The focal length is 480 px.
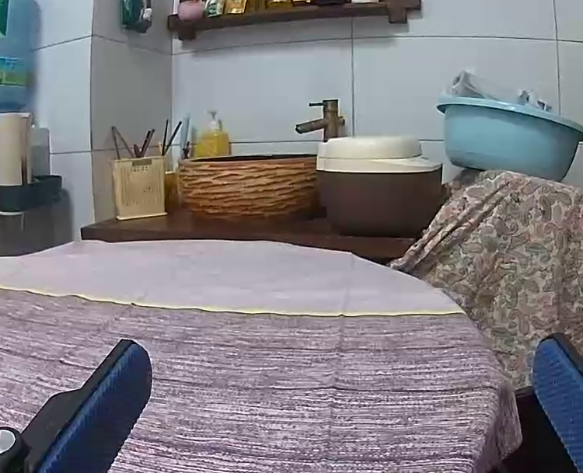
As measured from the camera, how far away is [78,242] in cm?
83.7

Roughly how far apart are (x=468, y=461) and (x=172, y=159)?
138.1 cm

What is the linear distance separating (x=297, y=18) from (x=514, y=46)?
0.642m

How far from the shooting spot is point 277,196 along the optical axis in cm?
103.5

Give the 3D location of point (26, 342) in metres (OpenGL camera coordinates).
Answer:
(-0.281, -0.115, -0.442)

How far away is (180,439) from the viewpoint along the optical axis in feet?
1.006

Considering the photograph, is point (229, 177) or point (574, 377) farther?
point (229, 177)

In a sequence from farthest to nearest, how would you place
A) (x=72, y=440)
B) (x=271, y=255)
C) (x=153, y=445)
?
(x=271, y=255) > (x=153, y=445) > (x=72, y=440)

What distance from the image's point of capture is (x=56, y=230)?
124.1 cm

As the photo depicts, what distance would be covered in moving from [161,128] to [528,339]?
1202mm

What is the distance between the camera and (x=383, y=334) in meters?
0.474

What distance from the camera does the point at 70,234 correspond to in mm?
1230

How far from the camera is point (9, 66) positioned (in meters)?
1.041

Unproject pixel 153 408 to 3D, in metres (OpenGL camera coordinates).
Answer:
(-0.109, -0.134, -0.347)

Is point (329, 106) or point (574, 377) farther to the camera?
point (329, 106)

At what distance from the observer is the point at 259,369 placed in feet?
1.354

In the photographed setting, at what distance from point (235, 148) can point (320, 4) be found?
1.695ft

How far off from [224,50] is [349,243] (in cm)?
84.7

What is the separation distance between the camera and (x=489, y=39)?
46.76 inches

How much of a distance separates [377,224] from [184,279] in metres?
0.405

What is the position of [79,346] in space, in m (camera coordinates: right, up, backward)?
(-0.219, -0.114, -0.450)

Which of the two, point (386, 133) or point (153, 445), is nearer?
point (153, 445)

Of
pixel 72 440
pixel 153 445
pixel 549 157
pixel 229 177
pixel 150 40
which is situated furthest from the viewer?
pixel 150 40
